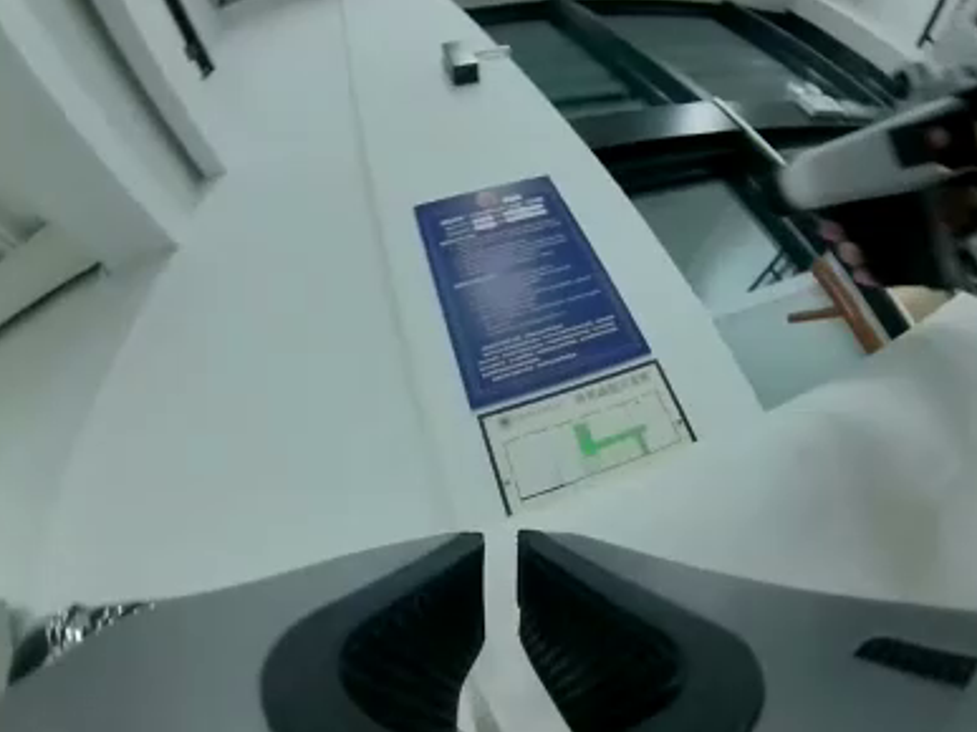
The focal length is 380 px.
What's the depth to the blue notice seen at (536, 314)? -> Roughly 63.3 cm.
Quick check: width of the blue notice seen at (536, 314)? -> Roughly 28.7 cm.
